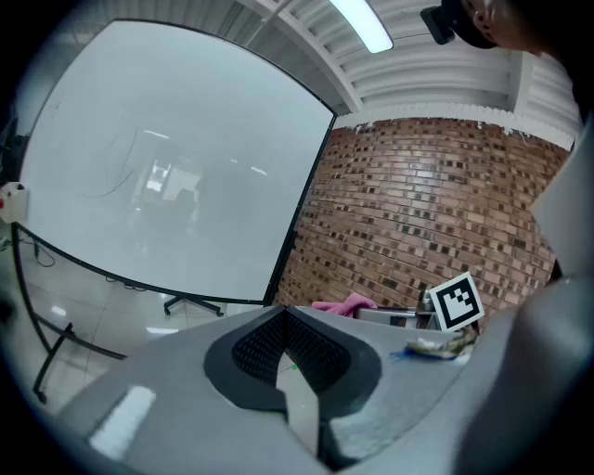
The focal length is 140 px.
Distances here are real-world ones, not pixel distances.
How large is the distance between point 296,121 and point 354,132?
1.118 m

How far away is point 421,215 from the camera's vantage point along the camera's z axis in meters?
0.709

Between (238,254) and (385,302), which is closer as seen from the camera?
(238,254)

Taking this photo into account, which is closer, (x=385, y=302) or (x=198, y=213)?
(x=198, y=213)

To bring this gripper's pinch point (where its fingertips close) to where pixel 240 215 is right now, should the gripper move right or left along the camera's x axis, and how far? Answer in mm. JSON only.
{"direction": "left", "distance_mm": 197}

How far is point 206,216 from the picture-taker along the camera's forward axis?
383mm

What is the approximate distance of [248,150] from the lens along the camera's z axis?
0.397 metres

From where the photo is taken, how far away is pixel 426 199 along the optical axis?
0.698m

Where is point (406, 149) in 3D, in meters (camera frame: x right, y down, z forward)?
(0.826, -0.685, 0.815)

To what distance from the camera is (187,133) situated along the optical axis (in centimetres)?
28.9

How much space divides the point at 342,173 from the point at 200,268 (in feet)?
4.141

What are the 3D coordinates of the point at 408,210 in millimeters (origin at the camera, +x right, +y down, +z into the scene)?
(720, -187, 771)

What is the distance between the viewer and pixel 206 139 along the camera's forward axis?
32.5 cm

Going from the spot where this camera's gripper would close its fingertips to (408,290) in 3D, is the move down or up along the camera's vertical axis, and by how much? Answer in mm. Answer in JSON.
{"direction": "down", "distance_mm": 258}

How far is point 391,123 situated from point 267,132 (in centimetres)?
125.6

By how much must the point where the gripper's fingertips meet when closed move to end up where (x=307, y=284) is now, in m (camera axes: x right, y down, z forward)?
(0.073, 0.347, 1.084)

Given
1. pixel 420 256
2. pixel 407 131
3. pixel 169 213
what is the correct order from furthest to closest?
pixel 407 131, pixel 420 256, pixel 169 213

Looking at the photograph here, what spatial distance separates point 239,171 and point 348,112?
1721 millimetres

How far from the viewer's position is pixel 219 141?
34.6cm

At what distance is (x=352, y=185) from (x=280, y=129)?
2.768 ft

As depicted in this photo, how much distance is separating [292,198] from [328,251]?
0.713 metres

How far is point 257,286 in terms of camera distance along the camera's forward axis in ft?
1.767

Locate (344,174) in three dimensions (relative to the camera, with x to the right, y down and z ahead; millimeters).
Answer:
(415, -573, 1163)

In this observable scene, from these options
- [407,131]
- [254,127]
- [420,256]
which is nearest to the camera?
[254,127]

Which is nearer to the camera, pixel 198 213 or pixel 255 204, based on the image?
pixel 198 213

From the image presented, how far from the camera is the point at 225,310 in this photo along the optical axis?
4.578 feet

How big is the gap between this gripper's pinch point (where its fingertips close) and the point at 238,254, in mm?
423
